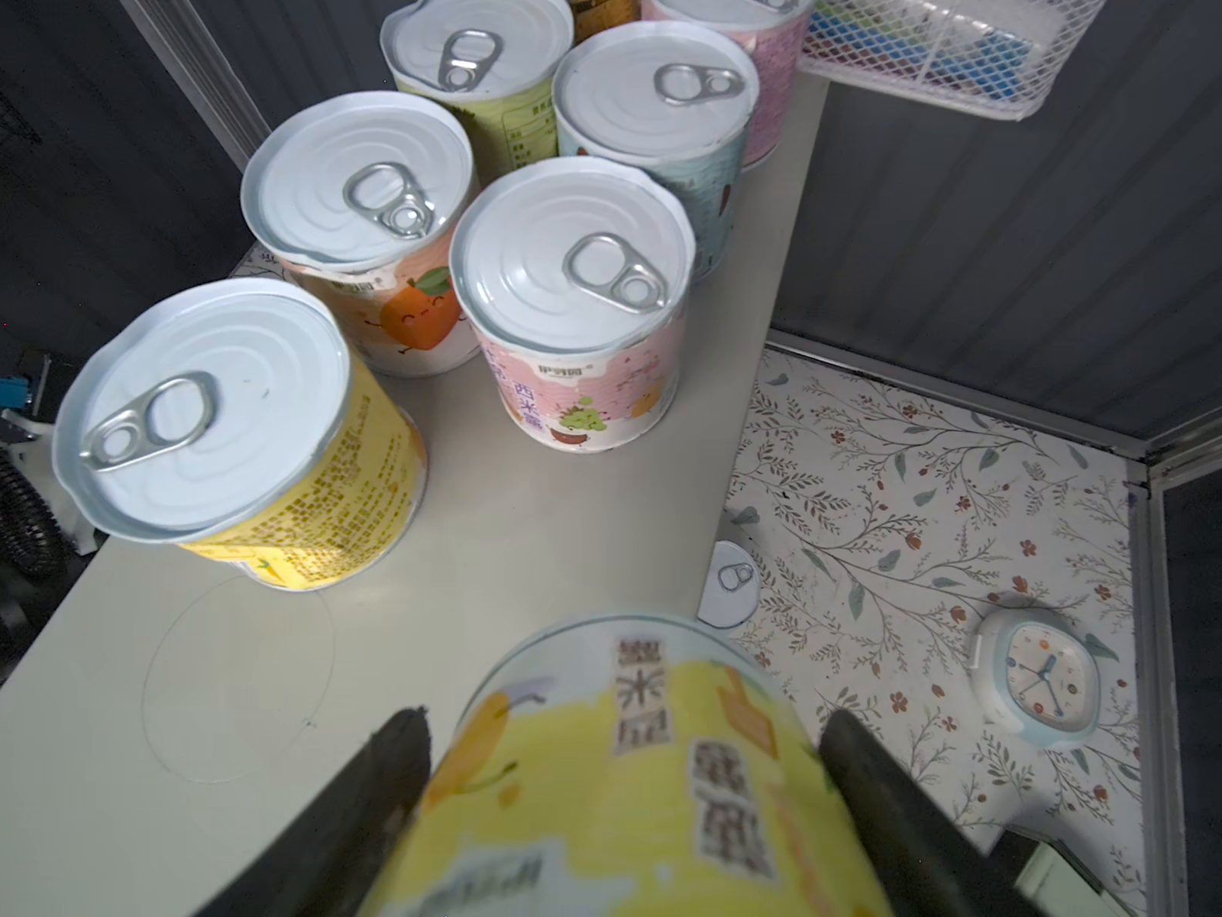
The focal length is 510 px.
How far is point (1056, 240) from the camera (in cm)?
45.1
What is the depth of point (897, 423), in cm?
59.4
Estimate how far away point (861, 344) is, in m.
0.639
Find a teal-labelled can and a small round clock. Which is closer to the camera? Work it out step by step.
Teal-labelled can: at (658, 84), depth ≈ 18.8 cm
Small round clock: at (1035, 673), depth ≈ 46.2 cm
Compare the depths: 18.8 < 46.2
Closer to the camera: teal-labelled can
